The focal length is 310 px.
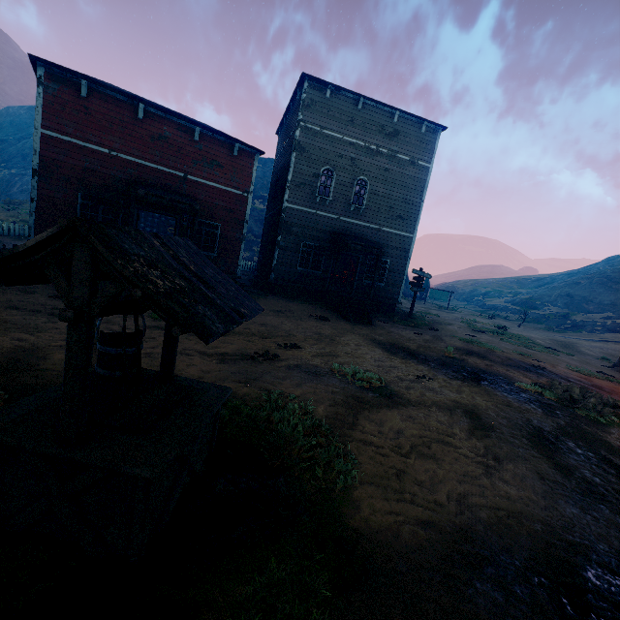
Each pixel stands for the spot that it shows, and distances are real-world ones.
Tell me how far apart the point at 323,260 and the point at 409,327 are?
5.90 metres

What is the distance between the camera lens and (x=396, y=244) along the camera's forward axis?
18219mm

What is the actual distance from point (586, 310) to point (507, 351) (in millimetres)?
38483

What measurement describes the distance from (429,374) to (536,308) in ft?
155

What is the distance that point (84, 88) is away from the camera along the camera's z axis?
10.9 metres

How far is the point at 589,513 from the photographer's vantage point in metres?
3.91

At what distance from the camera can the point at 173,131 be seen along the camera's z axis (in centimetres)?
1283

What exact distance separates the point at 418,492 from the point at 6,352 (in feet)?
21.3

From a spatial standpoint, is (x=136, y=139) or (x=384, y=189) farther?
(x=384, y=189)

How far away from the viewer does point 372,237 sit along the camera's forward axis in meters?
17.8

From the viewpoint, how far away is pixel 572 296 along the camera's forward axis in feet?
146

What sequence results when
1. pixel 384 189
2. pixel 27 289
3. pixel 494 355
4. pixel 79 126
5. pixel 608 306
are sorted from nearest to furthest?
pixel 27 289, pixel 79 126, pixel 494 355, pixel 384 189, pixel 608 306

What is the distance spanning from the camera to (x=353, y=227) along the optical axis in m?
17.3

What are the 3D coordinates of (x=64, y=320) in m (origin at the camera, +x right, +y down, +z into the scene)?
(-1.55, 0.06, 1.95)

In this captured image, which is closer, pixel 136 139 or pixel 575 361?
pixel 136 139

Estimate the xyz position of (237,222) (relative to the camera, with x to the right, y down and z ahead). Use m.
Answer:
(-3.54, -4.30, 15.22)

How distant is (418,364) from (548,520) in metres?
5.71

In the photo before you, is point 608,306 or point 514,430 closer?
point 514,430

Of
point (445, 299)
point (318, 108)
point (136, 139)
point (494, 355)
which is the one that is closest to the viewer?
point (136, 139)

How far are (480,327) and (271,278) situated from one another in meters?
16.3

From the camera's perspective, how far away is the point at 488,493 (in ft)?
12.8

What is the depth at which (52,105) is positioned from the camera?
10.6 metres

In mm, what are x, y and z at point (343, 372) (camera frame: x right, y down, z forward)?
(749, 1400, 6945)
